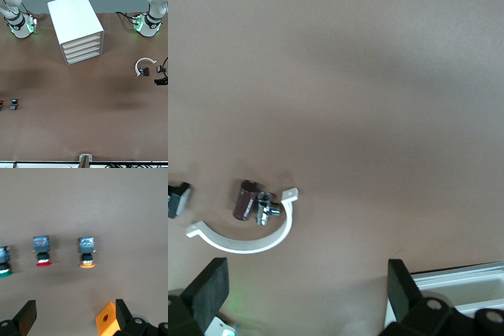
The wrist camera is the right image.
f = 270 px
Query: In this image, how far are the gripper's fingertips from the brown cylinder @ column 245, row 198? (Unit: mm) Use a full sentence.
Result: The Euclidean distance from the gripper fingertips to the brown cylinder @ column 245, row 198 is 275 millimetres.
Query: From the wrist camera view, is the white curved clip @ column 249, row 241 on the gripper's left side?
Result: Yes
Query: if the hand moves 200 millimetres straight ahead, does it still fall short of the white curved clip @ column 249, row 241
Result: Yes
